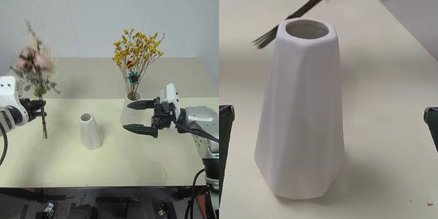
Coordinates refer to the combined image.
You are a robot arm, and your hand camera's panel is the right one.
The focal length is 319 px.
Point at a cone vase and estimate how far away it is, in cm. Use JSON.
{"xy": [299, 109], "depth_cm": 21.9}
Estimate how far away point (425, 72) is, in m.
0.441
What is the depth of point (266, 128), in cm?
24.7
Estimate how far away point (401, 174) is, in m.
0.293
